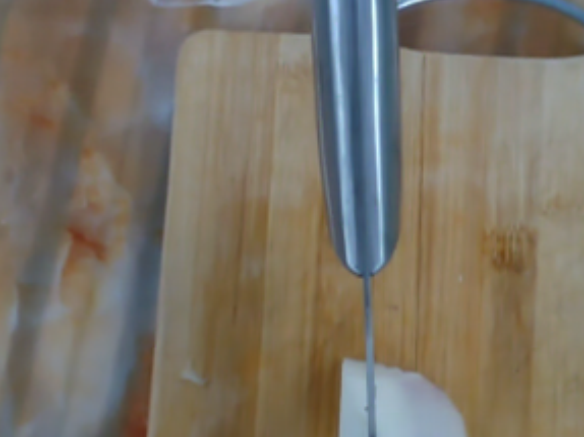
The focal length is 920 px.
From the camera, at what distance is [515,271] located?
1.085ft

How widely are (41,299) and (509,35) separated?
207 mm

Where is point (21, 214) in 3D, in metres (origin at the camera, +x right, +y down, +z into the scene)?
(-0.103, -0.002, 0.365)

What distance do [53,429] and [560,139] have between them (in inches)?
8.61

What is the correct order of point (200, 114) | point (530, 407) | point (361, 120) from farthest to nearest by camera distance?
point (200, 114) → point (530, 407) → point (361, 120)

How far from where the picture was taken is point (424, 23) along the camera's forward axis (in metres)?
0.358

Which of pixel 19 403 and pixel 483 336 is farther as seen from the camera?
pixel 19 403

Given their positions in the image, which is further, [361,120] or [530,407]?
[530,407]

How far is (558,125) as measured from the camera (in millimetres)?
335

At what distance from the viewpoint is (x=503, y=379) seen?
0.328 meters

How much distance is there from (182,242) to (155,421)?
0.065 meters

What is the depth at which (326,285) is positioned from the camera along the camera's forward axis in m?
0.337

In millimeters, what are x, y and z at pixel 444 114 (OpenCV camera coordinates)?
(57, -39, 339)

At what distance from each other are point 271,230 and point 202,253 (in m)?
0.027

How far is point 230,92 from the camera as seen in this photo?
34.7cm

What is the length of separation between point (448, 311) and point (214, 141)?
0.352 feet

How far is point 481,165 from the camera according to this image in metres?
0.336

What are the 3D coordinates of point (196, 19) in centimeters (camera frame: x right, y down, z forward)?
(-3.7, -7.8, 36.6)

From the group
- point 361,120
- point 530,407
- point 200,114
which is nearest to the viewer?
point 361,120

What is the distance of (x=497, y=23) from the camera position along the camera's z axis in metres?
0.356

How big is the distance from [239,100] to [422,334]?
11.0 centimetres

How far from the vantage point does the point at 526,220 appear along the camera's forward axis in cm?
33.2

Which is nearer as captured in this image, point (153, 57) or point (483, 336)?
point (483, 336)
